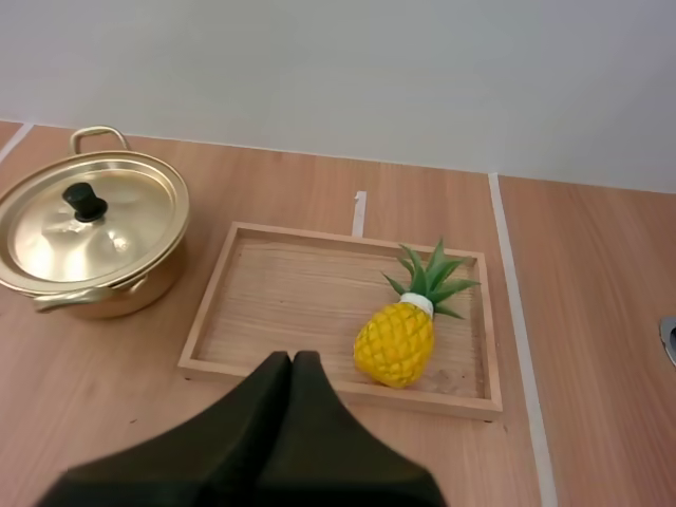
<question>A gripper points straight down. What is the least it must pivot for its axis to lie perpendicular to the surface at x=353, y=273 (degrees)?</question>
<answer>1 degree</answer>
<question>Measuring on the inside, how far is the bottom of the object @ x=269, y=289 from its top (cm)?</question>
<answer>1.6 cm</answer>
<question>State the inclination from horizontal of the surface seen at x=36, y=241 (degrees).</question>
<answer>9 degrees</answer>
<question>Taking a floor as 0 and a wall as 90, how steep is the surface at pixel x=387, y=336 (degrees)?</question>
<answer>15 degrees</answer>
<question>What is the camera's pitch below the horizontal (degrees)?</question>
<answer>53 degrees</answer>
